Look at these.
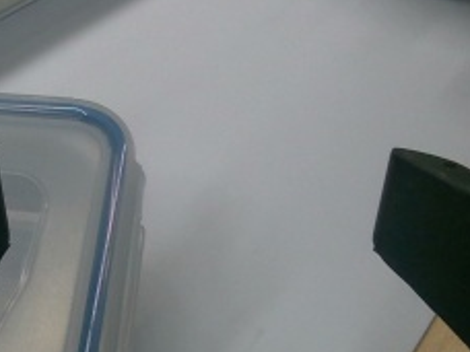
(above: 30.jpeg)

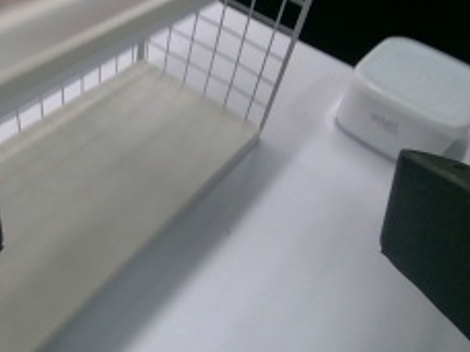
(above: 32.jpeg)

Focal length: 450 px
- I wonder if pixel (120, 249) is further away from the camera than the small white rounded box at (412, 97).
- nope
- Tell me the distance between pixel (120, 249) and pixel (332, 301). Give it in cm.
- 16.1 cm
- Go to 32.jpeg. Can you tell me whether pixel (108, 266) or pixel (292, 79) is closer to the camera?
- pixel (108, 266)
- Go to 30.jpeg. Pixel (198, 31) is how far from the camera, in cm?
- 25.9 cm
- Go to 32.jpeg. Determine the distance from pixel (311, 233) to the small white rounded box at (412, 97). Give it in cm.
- 16.5 cm
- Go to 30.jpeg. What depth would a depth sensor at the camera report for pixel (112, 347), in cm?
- 15.6 cm
